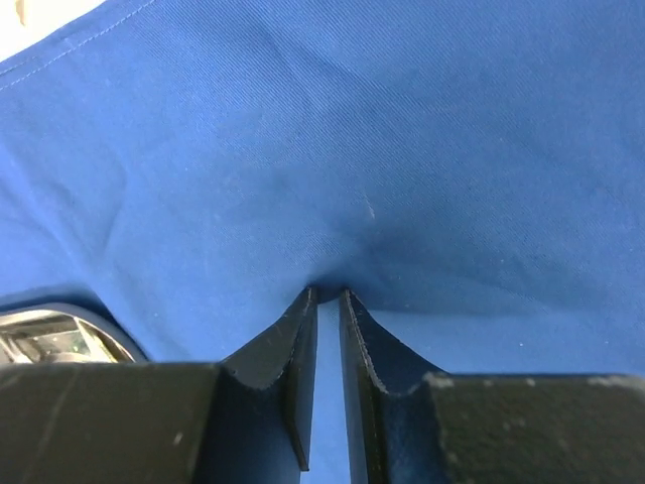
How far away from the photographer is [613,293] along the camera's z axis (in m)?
0.126

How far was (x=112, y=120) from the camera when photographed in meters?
0.134

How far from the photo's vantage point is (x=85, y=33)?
0.399 feet

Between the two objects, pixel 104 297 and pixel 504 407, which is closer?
pixel 504 407

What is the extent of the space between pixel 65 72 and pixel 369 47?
0.101 m

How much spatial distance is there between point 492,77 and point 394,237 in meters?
0.055

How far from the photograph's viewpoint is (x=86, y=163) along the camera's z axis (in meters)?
0.146

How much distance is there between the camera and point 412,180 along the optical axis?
12.2 cm

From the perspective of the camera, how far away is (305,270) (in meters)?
0.145

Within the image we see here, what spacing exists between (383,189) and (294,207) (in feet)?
0.101

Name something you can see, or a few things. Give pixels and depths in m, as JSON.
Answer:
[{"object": "cloth", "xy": [383, 151], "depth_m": 0.120}]

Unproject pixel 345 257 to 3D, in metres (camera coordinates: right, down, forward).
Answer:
(0.005, 0.003, 0.140)

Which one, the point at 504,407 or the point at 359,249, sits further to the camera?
the point at 359,249

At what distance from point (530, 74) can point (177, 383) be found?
4.35 inches

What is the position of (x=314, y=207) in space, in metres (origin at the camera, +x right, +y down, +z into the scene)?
(-0.005, -0.014, 0.133)

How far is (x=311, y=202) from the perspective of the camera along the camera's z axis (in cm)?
13.3

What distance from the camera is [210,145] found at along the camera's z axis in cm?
13.1

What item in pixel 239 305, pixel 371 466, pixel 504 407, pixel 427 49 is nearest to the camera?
pixel 504 407
